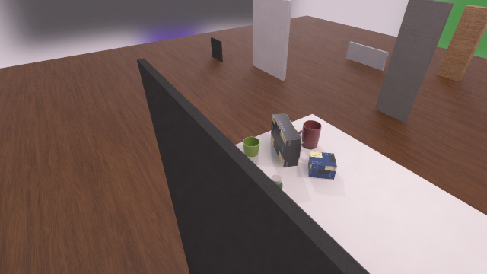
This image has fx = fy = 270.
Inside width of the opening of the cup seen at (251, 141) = 61 mm
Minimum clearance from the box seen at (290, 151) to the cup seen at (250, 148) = 64 mm
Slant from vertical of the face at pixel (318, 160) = 90°
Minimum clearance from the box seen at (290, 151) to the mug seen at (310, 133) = 23 mm
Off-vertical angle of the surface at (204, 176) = 0°
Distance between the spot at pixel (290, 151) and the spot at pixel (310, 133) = 136 mm
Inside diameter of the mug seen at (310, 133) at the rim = 66 mm
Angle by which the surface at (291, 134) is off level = 0°
